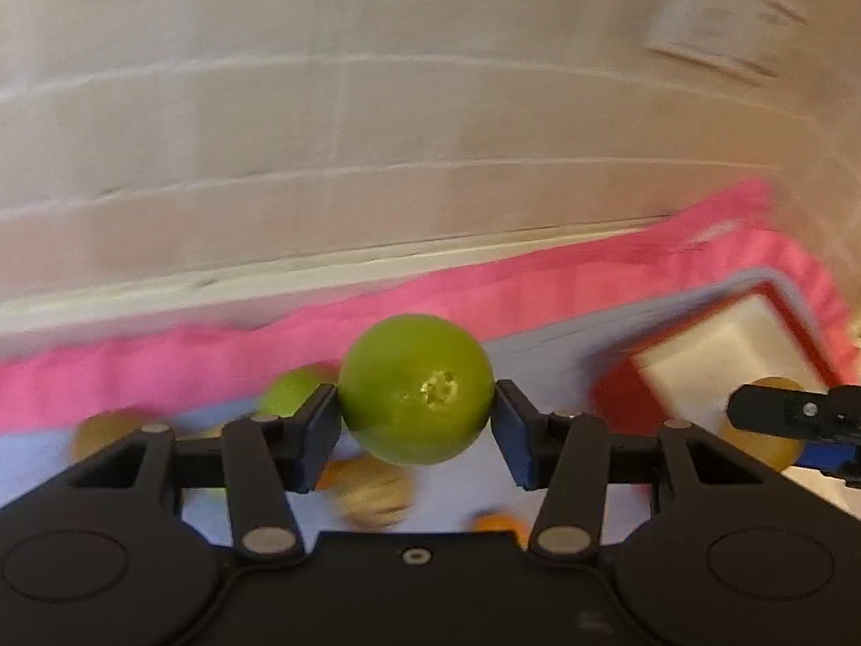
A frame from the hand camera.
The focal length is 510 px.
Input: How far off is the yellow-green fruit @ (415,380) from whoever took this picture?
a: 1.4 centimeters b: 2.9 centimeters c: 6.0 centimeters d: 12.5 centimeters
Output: d
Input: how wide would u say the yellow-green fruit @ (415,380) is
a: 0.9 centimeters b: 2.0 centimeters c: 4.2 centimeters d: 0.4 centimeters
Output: c
